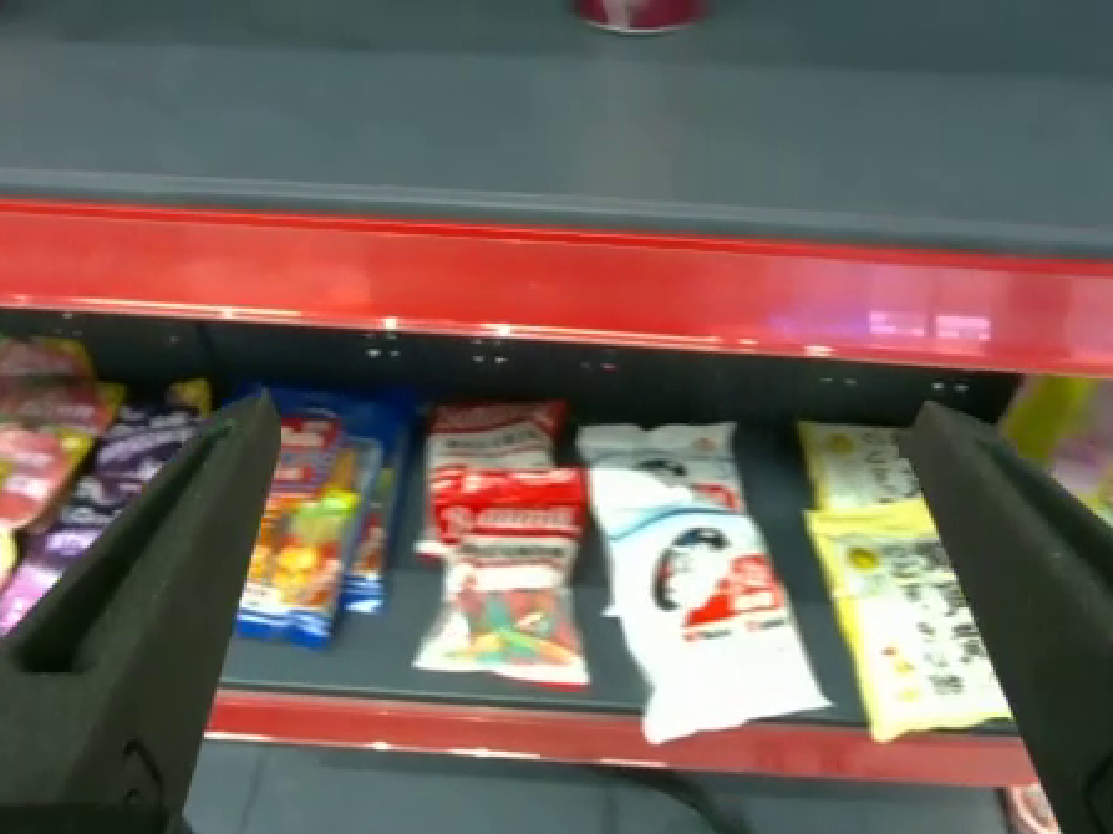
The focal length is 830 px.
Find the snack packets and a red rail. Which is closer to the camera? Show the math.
Snack packets: pixel (489, 548), depth ≈ 64.6 cm
Red rail: pixel (541, 262), depth ≈ 28.7 cm
Compare the depths: 28.7 < 64.6
Closer to the camera: red rail
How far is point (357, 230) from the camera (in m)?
0.289
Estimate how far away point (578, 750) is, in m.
0.610
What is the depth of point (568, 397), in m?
0.761
